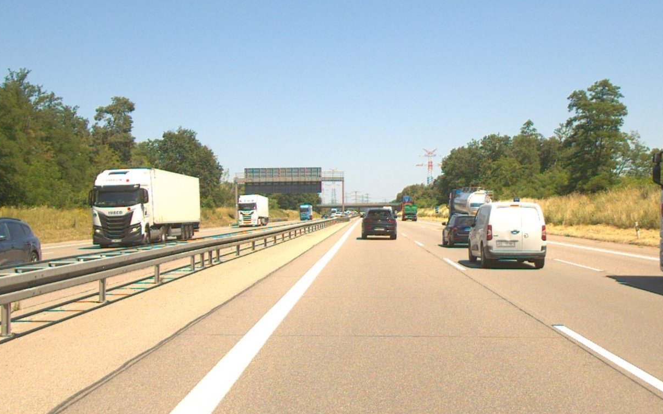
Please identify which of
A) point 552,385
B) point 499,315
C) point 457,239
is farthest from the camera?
point 457,239

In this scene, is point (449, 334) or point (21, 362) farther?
point (449, 334)

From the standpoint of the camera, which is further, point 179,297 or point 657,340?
point 179,297

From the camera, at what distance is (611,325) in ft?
39.4

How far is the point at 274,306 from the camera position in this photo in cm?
1421

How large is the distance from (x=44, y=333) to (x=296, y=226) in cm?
3865

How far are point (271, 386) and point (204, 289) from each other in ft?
31.9

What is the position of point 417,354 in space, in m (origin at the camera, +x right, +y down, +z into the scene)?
(0.93, 1.52, 9.54)

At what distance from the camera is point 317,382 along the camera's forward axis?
7.92 metres

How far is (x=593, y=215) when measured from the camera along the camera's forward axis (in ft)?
202

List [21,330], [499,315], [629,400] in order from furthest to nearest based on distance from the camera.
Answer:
1. [499,315]
2. [21,330]
3. [629,400]

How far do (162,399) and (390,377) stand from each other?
6.96 ft

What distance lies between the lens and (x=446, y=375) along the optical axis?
8301 mm

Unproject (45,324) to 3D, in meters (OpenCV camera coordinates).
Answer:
(-3.81, 1.50, 12.09)

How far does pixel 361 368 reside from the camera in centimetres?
863

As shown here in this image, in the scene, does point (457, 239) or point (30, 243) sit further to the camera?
point (457, 239)

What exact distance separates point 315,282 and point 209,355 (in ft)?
32.0

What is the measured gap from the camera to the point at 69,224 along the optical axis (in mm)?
75978

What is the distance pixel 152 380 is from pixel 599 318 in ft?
23.7

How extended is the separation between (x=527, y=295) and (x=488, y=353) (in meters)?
6.86

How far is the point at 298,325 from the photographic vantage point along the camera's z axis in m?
12.1

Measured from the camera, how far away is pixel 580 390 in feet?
24.8

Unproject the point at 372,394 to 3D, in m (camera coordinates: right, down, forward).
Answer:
(0.35, 1.50, 7.41)
